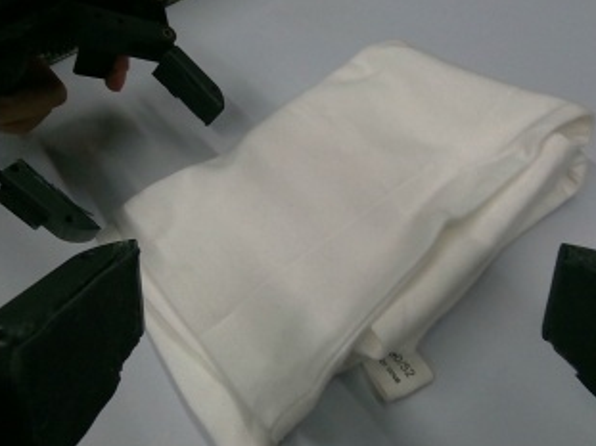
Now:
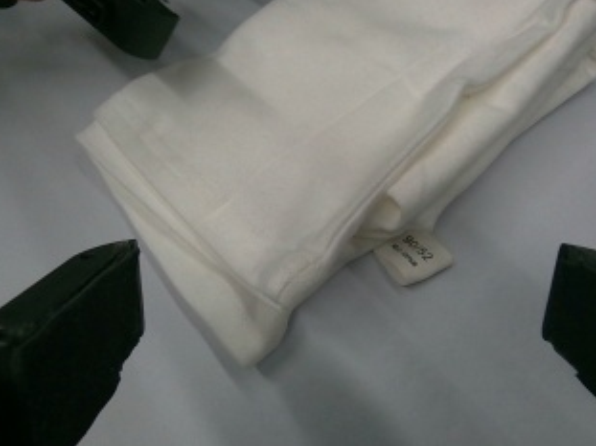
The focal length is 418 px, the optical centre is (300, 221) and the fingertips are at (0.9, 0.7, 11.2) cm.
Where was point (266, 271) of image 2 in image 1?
[262, 399]
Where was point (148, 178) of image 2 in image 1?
[160, 286]
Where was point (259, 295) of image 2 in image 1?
[255, 417]
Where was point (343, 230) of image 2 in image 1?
[332, 363]
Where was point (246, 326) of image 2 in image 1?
[244, 438]
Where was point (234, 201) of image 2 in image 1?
[236, 315]
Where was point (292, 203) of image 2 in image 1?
[288, 323]
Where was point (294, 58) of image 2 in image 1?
[295, 170]
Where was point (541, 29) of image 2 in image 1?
[518, 162]
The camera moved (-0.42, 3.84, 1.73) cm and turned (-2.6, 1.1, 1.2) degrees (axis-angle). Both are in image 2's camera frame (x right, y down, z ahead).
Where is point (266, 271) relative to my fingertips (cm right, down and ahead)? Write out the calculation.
Match in image 1: (262, 399)
Lens distortion: small
Corrected for the turn = (262, 399) rotated by (2.6, -1.1, -1.2) degrees = (258, 378)
Parallax in y = 378 - 271 = 107 px
Pixels from centre = 378 - 221 = 157 px
Depth = (focal length * move down - pixels from centre * move ahead) / parallax = (418 * 3.84 - 157 * 1.73) / 107 = (1605.12 - 271.61) / 107 = 1333.51 / 107 = 12.5 cm
Right of the camera = (x - centre x) * depth / focal length = (266 - 300) * 12.5 / 418 = -1.0 cm
Down from the camera = (y - centre y) * depth / focal length = (271 - 221) * 12.5 / 418 = 1.5 cm
From the fingertips = (right, down, depth) - fingertips = (-1.0, 1.5, 12.5) - (0.9, 0.7, 11.2) = (-1.9, 0.8, 1.3) cm
Would closing now pinch that exact spot? maybe
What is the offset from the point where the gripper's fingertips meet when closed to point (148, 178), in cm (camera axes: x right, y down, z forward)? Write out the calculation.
Match in image 1: (160, 286)
Lens distortion: small
Corrected for the turn = (160, 286) rotated by (2.6, -1.1, -1.2) degrees = (153, 270)
Parallax in y = 270 - 178 = 92 px
Pixels from centre = 270 - 221 = 49 px
Depth = (focal length * move down - pixels from centre * move ahead) / parallax = (418 * 3.84 - 49 * 1.73) / 92 = (1605.12 - 84.77) / 92 = 1520.35 / 92 = 16.5 cm
Right of the camera = (x - centre x) * depth / focal length = (148 - 300) * 16.5 / 418 = -6.0 cm
Down from the camera = (y - centre y) * depth / focal length = (178 - 221) * 16.5 / 418 = -1.7 cm
From the fingertips = (right, down, depth) - fingertips = (-6.0, -1.7, 16.5) - (0.9, 0.7, 11.2) = (-6.9, -2.4, 5.3) cm
Would closing now pinch that exact spot? no
